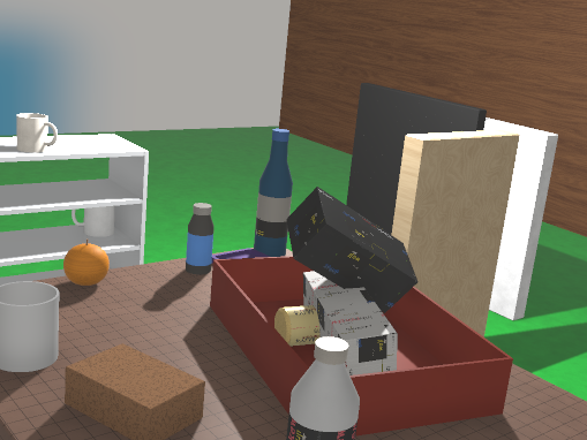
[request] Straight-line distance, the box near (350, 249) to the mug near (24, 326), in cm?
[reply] Looks like 41.6cm.
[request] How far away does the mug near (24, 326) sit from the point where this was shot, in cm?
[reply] The camera is 93.9cm from the mug near (24, 326).
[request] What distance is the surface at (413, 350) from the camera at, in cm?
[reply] It's 111.0cm away.
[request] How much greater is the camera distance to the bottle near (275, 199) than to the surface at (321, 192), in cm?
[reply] It's 30.9cm deeper.
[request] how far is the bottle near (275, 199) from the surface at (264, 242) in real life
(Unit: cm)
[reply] Close to 8.2cm.
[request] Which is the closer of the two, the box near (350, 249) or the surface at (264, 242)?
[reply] The box near (350, 249), by the look of it.
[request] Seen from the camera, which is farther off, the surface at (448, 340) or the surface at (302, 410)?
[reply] Looks like the surface at (448, 340).
